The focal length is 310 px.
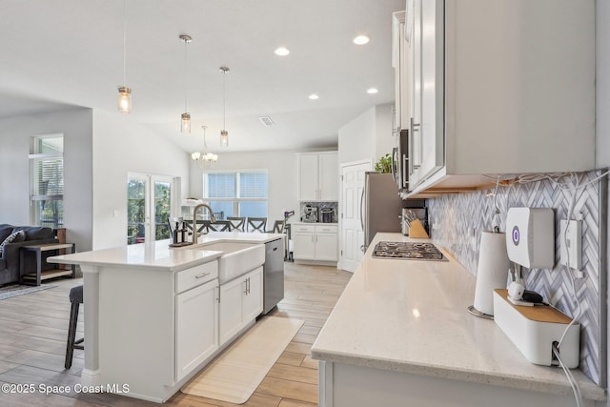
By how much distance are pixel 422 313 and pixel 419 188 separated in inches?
19.0

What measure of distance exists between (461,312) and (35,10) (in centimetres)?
389

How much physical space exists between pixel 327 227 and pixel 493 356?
223 inches

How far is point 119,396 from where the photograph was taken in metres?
2.00

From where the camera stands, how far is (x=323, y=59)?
11.8 ft

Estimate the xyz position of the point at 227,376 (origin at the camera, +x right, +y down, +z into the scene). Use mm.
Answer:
(-550, 1228, 2221)

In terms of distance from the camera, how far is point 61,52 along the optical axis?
3.47 metres

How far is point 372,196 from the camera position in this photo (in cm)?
384

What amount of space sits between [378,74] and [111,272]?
3.62 meters

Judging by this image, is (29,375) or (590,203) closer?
(590,203)

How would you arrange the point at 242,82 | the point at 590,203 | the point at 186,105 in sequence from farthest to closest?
the point at 186,105 → the point at 242,82 → the point at 590,203

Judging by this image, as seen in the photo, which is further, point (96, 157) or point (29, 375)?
point (96, 157)

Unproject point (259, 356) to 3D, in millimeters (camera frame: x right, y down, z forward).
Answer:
(-364, 1233, 2521)

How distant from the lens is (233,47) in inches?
131

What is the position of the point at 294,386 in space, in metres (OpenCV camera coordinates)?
(-0.07, 1.24, 2.12)

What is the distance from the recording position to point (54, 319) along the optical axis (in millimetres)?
3383

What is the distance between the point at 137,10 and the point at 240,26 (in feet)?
2.84

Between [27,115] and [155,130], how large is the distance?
216cm

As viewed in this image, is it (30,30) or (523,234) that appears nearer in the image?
(523,234)

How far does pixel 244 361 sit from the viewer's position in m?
2.44

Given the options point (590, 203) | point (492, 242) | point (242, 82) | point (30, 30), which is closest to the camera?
point (590, 203)

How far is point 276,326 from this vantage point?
317cm

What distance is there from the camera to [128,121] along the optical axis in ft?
19.9
